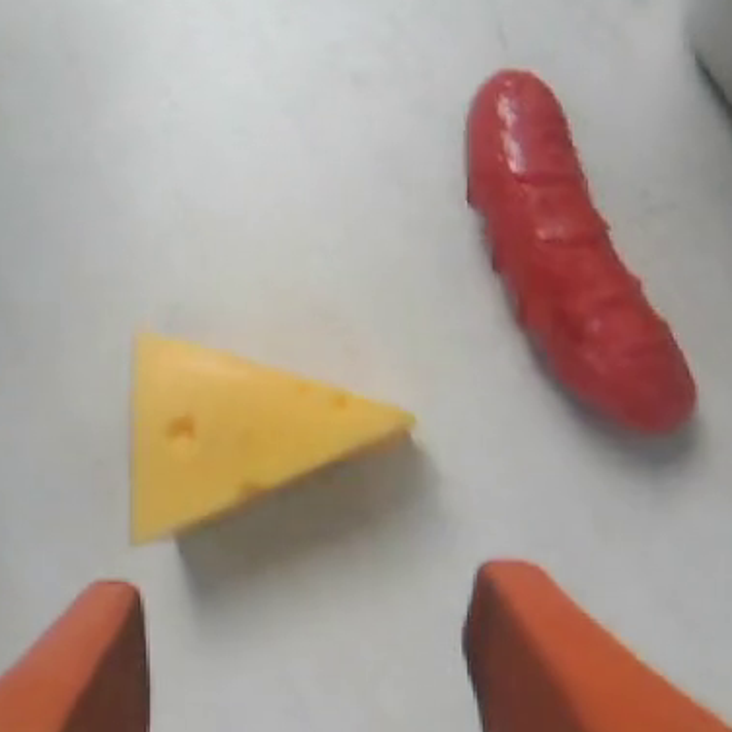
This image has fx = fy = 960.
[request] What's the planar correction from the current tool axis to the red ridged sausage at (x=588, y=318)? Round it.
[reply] 7 cm right, 1 cm up
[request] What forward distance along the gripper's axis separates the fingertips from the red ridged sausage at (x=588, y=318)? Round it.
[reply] around 12 cm
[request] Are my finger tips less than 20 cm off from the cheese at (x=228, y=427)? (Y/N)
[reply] Y
